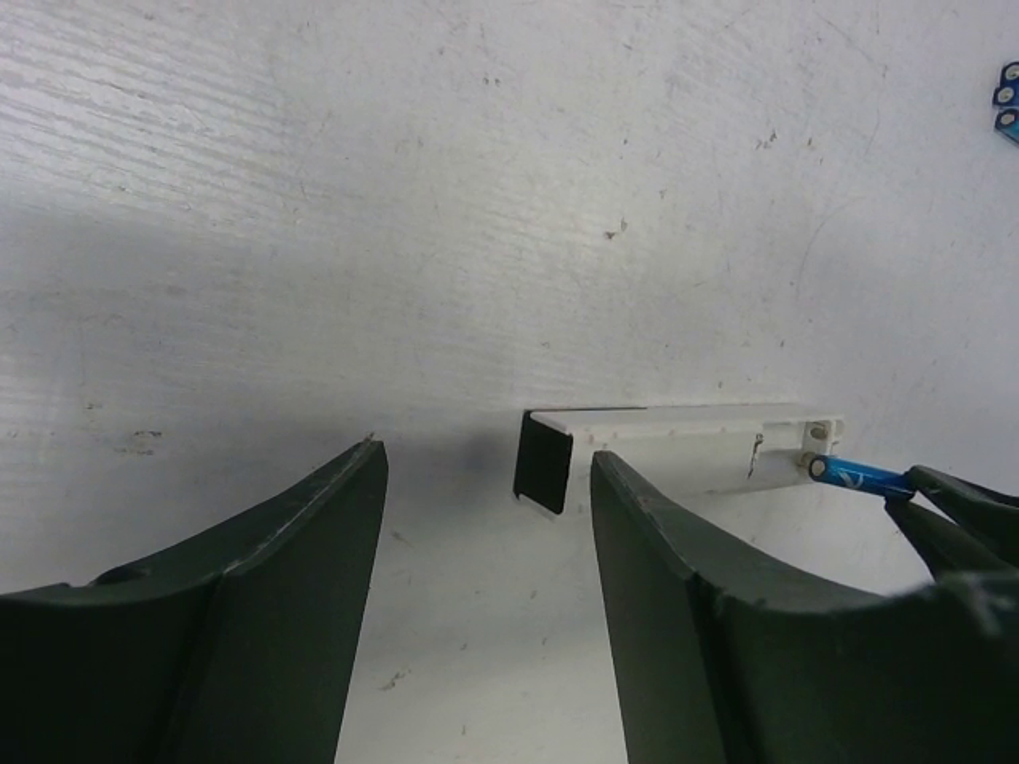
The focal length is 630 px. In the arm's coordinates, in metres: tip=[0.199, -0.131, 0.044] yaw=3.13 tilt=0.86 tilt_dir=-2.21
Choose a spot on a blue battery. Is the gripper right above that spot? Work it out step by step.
Blue battery: at (830, 470)
Going straight down, the gripper lands at: (424, 428)
Error right in the picture ≈ 0.137 m
Error up in the picture ≈ -0.026 m
Picture right, in the arm's axes = (cos(yaw), sin(yaw)) = (cos(3.13), sin(3.13)) = (-1.000, 0.012)
Picture up, in the arm's axes = (-sin(yaw), cos(yaw)) = (-0.012, -1.000)
Move = error right · picture right + error up · picture up = 0.137 · (-1.000, 0.012) + (-0.026) · (-0.012, -1.000) = (-0.137, 0.028) m
Goal = tip + move = (0.199, -0.131) + (-0.137, 0.028) = (0.062, -0.103) m
Distance to move = √((-0.137)² + 0.028²) = 0.140 m
Lined up (within 0.02 m)? 0.140 ≥ 0.02, so no
